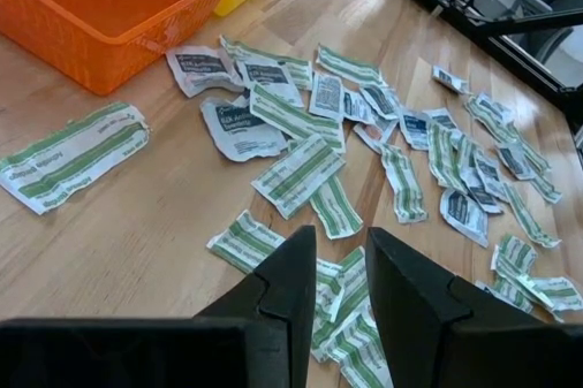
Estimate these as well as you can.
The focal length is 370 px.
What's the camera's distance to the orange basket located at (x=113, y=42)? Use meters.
0.188
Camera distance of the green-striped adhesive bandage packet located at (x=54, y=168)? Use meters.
0.197
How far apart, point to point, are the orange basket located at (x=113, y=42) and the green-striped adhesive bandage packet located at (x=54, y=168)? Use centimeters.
7.4
